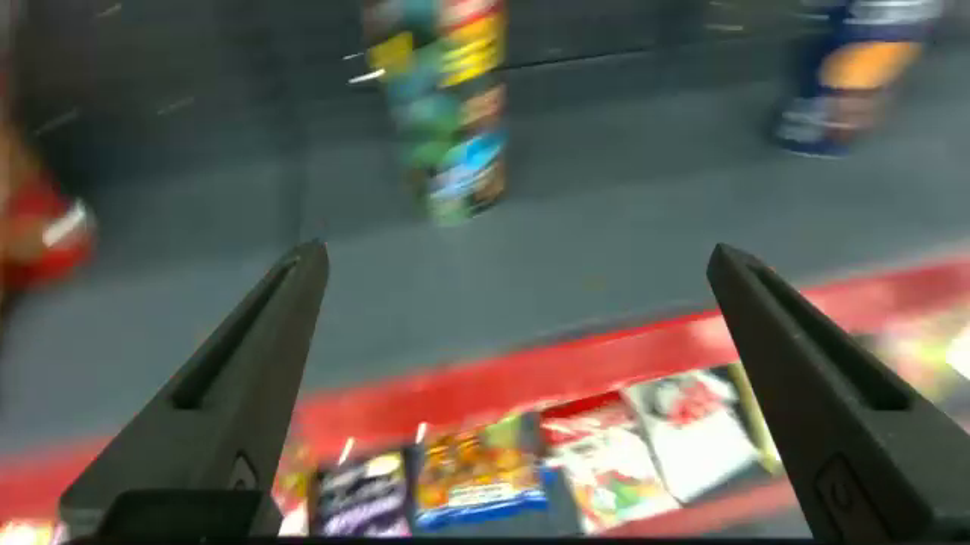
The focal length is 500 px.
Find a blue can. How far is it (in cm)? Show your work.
Pixel: (867, 46)
Opposite edges: (812, 45), (887, 88)
Size in the image = sqrt((887 - 812)^2 + (88 - 45)^2) = 86 px
Physical size ≈ 6.7 cm
Distance from the camera = focal length * physical size / size in the image = 500 * 6.7 / 86 = 39.0 cm
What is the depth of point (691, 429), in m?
0.659
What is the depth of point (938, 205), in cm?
37.8
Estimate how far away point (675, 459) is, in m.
0.642
